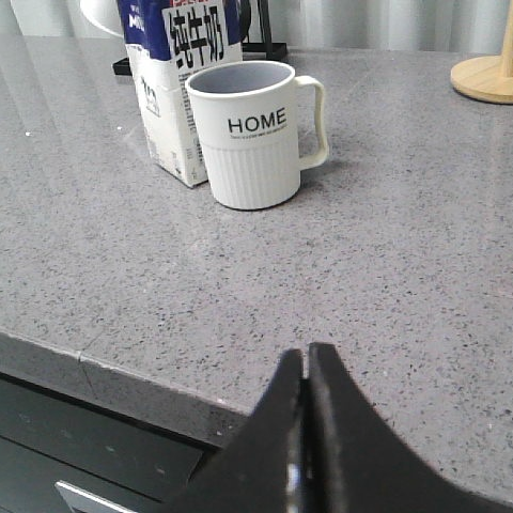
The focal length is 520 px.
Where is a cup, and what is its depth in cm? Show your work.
Position in the image: (252, 134)
Edge pixels: (248, 61), (283, 202)
Span in pixels = sqrt((283 - 248)^2 + (202 - 61)^2) = 145 px
Real span: about 11.6 cm
Distance = focal length * real span / span in pixels = 520 * 11.6 / 145 = 41.6 cm
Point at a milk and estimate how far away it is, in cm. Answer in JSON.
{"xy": [173, 91], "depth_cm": 41.2}
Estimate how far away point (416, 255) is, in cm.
36.1
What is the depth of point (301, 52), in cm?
77.9
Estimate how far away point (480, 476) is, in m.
0.230
